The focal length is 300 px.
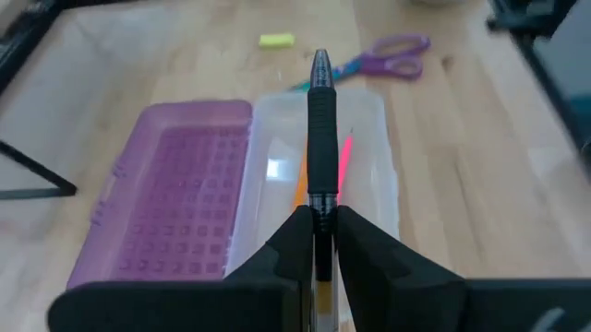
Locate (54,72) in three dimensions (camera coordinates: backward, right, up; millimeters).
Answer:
(-455, -375, 149)

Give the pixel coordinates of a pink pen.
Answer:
(343,160)

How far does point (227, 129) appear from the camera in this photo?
34.6 centimetres

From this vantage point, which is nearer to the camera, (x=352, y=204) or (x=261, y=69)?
(x=352, y=204)

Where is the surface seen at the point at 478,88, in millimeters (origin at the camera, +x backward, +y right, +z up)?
(-336, 205, 92)

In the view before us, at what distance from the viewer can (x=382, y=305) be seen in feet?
0.20

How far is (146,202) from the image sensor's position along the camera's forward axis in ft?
1.01

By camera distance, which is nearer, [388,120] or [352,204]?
[352,204]

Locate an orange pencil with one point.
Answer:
[302, 185]

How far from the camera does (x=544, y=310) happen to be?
0.118 feet

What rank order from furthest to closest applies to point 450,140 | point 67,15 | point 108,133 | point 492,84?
point 67,15
point 108,133
point 492,84
point 450,140

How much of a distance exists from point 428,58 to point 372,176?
7.37 inches

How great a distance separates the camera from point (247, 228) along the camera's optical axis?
266 millimetres

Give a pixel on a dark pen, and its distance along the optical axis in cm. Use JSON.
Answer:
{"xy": [320, 148], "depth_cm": 10.2}

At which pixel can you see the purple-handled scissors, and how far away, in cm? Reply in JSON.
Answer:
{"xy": [383, 65], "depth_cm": 36.5}

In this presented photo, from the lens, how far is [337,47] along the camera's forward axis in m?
0.40

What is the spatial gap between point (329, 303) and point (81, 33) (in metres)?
0.61

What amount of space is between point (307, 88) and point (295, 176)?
12.3 cm

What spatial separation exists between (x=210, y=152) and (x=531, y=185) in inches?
12.50

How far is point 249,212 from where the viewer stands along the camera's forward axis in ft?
0.90

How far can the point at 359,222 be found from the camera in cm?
9.0
